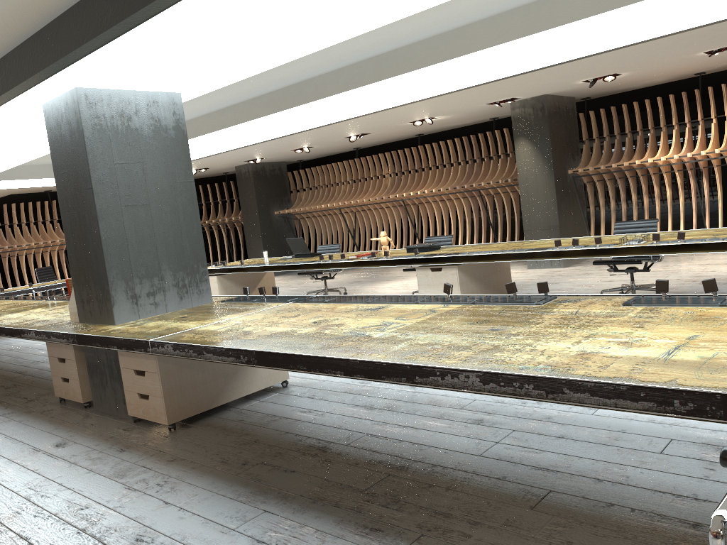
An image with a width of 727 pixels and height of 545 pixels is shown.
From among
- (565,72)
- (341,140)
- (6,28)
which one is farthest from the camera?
(341,140)

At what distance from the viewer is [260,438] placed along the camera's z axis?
13.3 ft

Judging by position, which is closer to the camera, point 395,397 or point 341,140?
point 395,397

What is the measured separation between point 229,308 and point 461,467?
2376mm

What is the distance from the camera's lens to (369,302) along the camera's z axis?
13.8ft

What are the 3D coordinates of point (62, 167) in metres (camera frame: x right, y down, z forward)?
(-2.39, -0.75, 4.98)

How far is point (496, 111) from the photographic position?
11.3 m

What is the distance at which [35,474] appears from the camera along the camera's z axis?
3.94 m

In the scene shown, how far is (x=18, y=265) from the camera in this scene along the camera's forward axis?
27.1 meters

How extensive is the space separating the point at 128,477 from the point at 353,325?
5.30 feet

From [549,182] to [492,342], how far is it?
7.96 metres

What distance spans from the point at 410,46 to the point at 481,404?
3.23 m

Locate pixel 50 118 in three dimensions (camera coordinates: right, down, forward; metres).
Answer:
(-2.48, -1.14, 4.98)

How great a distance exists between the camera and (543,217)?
10260mm

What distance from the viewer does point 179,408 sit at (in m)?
4.45

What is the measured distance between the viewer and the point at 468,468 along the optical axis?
3.22 metres

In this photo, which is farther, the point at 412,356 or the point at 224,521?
the point at 224,521

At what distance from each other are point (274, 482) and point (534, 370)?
1752mm

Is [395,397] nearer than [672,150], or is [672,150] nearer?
[395,397]

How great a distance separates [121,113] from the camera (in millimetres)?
4887

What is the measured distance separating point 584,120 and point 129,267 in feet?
28.4

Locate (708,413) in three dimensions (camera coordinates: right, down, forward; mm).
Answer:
(975, 429, 1780)

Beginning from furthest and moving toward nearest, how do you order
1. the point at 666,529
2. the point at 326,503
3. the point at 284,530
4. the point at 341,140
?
the point at 341,140 > the point at 326,503 > the point at 284,530 > the point at 666,529
